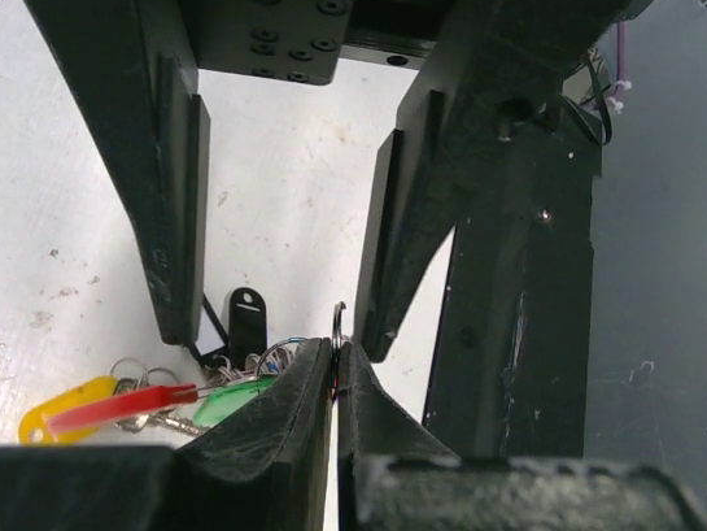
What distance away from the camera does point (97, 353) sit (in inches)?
10.54

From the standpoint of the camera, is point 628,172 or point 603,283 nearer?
point 603,283

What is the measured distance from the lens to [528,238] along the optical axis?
429 millimetres

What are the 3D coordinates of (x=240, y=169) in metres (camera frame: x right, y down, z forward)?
(-0.066, -0.056, 0.333)

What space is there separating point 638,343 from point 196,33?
0.433 metres

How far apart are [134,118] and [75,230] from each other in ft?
0.649

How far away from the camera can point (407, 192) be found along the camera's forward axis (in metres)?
0.127

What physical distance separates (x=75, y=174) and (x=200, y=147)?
190 millimetres

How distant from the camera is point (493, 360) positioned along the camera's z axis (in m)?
0.378

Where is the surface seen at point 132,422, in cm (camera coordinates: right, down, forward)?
(-10.5, 7.5, 26.4)

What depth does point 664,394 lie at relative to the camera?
1.479 feet

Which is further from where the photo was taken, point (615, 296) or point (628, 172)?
point (628, 172)

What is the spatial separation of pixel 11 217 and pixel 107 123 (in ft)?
0.650

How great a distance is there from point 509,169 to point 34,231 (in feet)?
1.081

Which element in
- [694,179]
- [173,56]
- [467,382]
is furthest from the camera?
[694,179]

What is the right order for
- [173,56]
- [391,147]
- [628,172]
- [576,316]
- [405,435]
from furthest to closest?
[628,172], [576,316], [391,147], [173,56], [405,435]

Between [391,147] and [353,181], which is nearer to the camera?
[391,147]

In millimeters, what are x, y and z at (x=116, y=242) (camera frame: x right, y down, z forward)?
(-121, -12, 287)

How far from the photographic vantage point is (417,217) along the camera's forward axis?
12.7 centimetres

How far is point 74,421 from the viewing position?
0.242m

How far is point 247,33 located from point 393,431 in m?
0.105

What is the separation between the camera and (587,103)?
516 mm

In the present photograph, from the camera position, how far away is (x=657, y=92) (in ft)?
1.921
